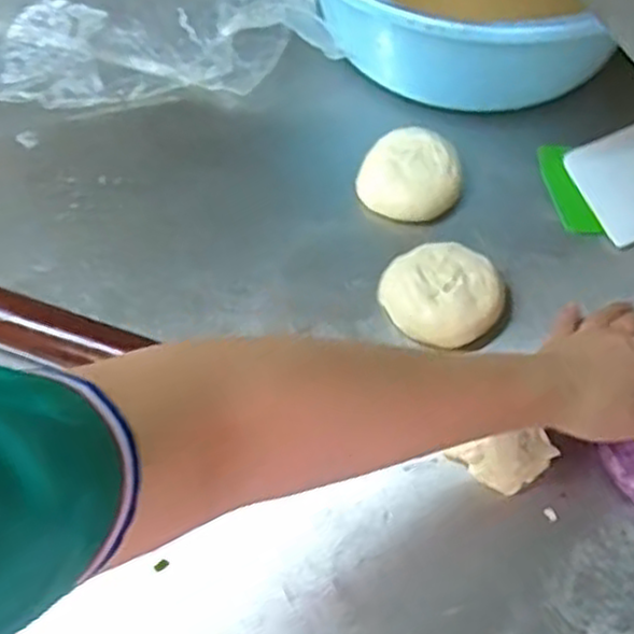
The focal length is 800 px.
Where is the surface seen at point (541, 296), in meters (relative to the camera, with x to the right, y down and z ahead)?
(0.174, -0.016, 0.614)

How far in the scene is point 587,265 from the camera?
2.047ft

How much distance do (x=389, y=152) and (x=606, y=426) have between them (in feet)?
0.917

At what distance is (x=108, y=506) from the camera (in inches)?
10.15

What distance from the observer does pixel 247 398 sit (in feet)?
1.043

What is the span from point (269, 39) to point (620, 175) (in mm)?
336

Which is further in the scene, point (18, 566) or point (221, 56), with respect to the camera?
point (221, 56)

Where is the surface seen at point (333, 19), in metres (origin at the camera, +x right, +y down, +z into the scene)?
(0.014, -0.261, 0.692)

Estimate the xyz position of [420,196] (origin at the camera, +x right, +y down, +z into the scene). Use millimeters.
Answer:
(83, -97, 637)

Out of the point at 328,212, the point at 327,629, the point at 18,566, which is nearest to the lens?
the point at 18,566

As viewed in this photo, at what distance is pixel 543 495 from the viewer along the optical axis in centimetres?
53.6

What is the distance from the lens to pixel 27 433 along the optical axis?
0.789 feet

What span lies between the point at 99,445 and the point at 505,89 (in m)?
0.518

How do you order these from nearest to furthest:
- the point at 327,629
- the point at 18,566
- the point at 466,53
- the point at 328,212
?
the point at 18,566 < the point at 327,629 < the point at 466,53 < the point at 328,212

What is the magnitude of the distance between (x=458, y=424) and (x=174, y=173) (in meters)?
0.392

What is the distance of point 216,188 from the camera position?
2.254 feet

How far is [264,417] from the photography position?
322 millimetres

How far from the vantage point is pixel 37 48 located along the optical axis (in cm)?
73.3

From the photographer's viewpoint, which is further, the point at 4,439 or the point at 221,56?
the point at 221,56

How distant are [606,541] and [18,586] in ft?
1.313

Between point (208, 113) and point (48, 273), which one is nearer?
point (48, 273)

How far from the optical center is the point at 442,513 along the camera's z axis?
1.754 ft

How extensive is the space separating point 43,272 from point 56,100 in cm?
17.6
